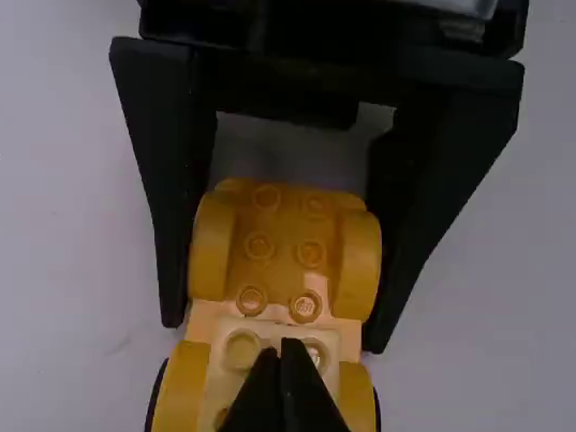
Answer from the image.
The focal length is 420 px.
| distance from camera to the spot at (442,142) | 10.2 cm |
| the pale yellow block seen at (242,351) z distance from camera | 10.7 cm |
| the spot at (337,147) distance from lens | 16.5 cm |
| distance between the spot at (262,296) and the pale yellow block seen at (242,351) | 1.5 cm |
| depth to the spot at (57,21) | 17.4 cm |
